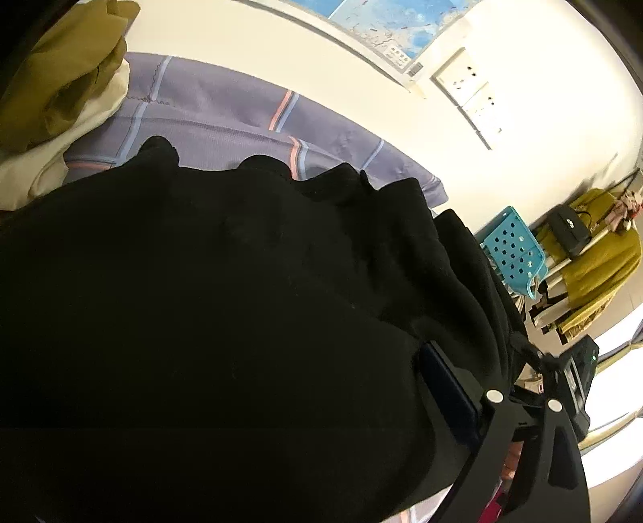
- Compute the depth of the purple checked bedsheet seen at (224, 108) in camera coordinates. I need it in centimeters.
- Roughly 24.4 centimetres
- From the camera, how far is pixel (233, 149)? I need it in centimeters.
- Roughly 19.5 centimetres
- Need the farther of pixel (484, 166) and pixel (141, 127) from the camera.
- Pixel (484, 166)
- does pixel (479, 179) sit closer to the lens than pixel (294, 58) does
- No
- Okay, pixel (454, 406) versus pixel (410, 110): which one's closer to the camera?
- Pixel (454, 406)
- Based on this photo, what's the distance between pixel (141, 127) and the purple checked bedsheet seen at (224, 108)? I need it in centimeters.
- Roughly 13.2 centimetres
